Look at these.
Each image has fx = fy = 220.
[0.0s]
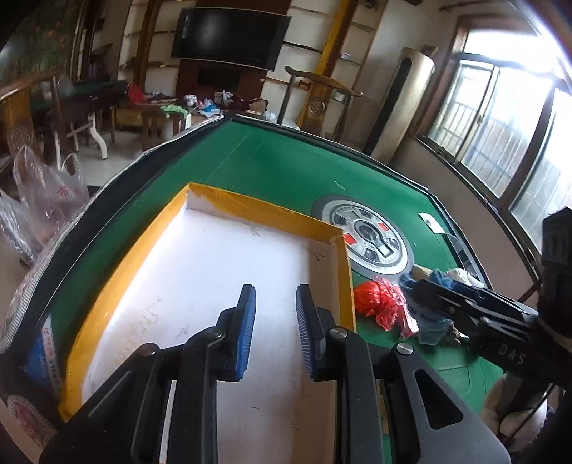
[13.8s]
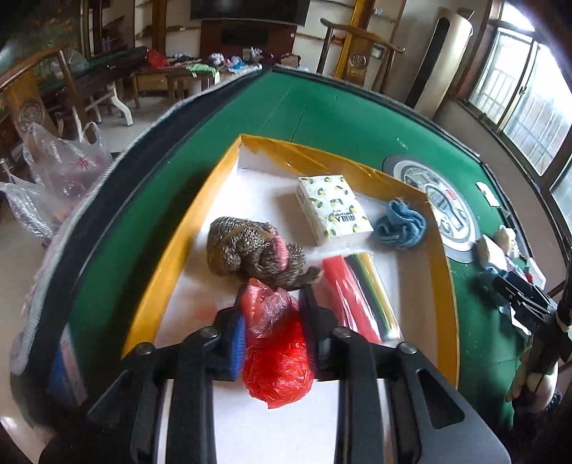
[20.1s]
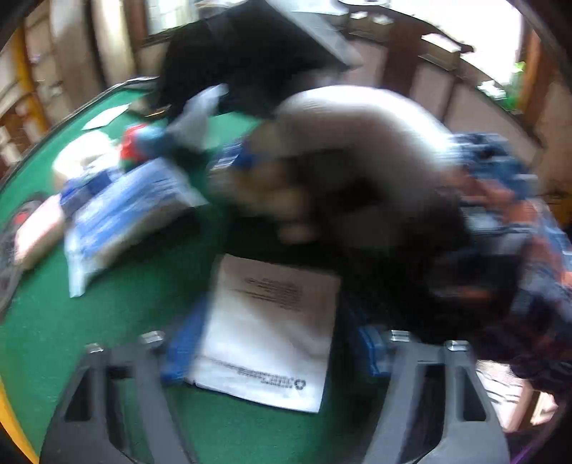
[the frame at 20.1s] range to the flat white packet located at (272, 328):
4.4 inches.
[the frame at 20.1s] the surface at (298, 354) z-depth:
4.1 inches.
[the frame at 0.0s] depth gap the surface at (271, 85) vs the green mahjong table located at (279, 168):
60.3 inches.
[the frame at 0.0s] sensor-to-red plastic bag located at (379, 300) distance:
9.3 inches.
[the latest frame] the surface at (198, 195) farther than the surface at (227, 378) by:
3.0 inches.
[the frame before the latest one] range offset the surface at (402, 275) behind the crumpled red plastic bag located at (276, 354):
3.5 inches.
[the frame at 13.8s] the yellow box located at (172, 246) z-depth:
5.4 inches.
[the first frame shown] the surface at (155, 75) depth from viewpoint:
74.2 inches.
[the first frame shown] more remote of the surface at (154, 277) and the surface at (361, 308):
The surface at (361, 308).
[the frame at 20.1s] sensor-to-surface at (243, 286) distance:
4.9 inches.
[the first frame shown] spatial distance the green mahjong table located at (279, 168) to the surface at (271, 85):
83.8 inches.
